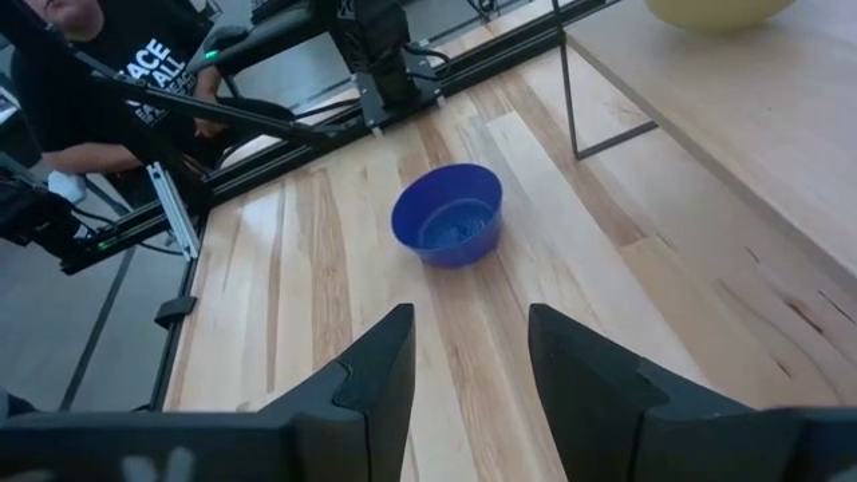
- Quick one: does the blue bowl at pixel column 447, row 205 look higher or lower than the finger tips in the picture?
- higher
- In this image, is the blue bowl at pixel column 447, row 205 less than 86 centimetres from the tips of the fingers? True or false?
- true
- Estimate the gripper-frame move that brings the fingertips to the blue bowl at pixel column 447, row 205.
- right: 0.9 centimetres, down: 7.9 centimetres, forward: 38.4 centimetres
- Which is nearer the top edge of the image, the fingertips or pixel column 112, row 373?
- the fingertips
